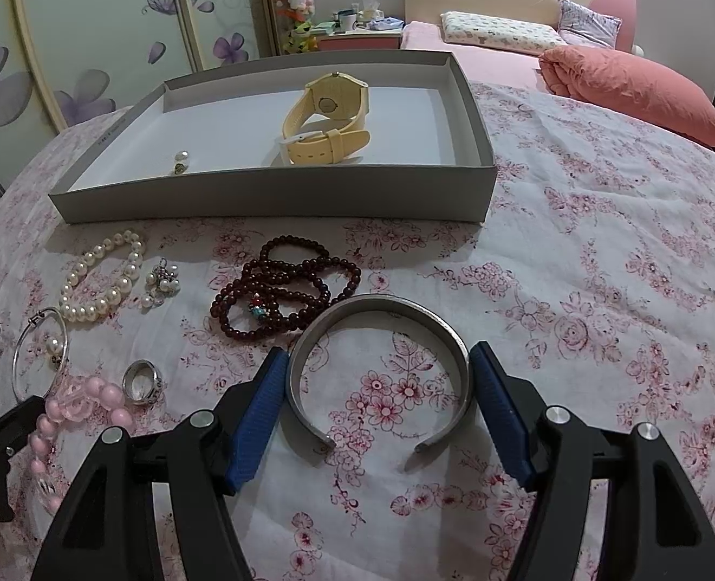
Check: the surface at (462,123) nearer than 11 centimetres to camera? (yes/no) No
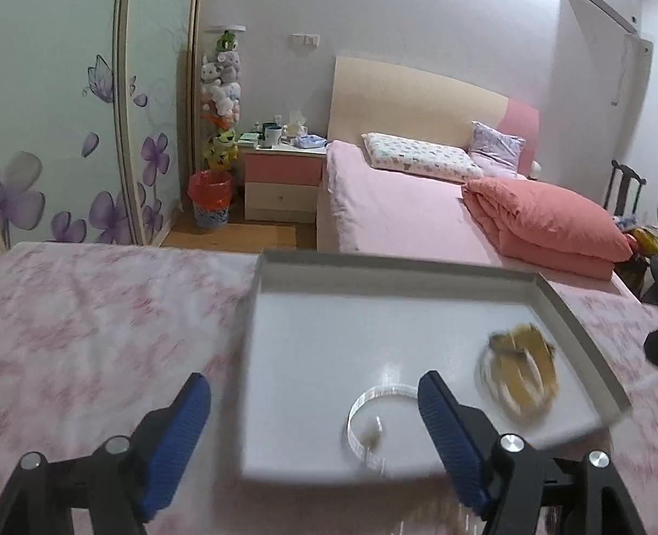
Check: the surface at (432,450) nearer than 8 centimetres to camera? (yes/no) No
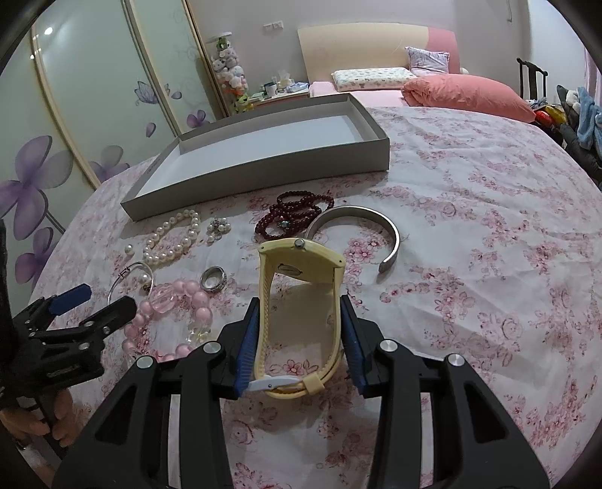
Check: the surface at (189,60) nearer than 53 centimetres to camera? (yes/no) No
